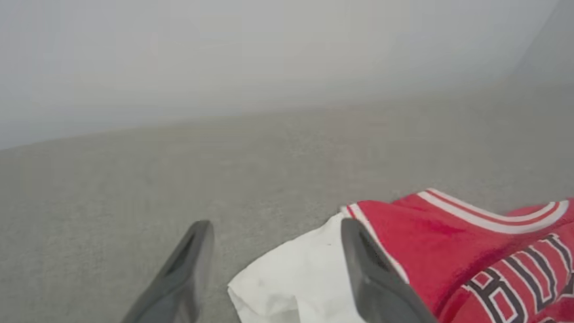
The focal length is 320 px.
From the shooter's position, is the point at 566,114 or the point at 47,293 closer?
the point at 47,293

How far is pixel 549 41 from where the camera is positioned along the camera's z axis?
71.2cm

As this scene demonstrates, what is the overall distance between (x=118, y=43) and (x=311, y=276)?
36.4 centimetres

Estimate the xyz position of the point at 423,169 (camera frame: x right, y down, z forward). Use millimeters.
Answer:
(148, 9, 351)

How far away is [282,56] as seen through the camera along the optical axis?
1.594 ft

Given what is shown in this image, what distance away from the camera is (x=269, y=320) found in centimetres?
23.4

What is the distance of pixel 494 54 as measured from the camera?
62.4 cm

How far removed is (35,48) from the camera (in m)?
0.37

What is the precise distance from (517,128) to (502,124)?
0.02m

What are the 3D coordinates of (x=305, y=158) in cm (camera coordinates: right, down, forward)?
(1.9, -0.2, 34.9)

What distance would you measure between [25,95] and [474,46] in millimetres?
721

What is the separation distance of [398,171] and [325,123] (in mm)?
106

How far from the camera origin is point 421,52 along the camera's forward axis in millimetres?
565

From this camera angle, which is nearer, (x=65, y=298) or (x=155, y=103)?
(x=65, y=298)

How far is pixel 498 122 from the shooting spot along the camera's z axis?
43.4 centimetres

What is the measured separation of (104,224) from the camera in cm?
27.8

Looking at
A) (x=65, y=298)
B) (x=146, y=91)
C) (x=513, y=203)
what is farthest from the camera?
(x=146, y=91)

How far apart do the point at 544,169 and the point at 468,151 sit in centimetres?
9.2

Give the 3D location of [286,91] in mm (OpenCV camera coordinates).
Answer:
(-1, -115, 535)

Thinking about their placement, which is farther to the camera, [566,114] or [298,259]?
[566,114]

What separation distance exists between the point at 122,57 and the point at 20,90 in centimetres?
13.9

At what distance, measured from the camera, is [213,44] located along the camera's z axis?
0.44 m

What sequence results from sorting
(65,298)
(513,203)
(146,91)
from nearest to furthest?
(65,298) → (513,203) → (146,91)
